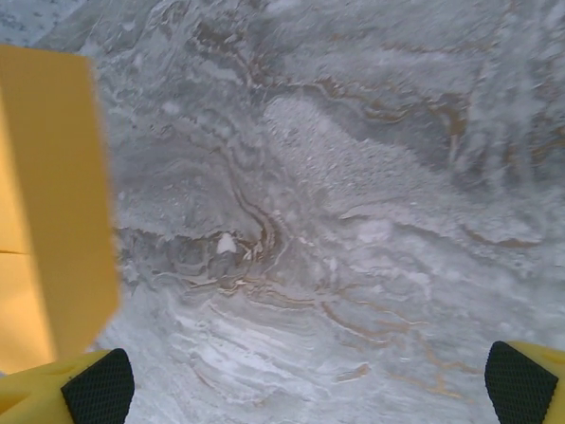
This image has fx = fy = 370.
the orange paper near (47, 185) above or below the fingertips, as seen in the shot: above
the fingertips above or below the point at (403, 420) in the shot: above
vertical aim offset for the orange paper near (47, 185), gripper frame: 5 mm up
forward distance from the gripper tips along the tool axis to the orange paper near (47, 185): 121 mm
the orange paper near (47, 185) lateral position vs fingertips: 140 mm to the left
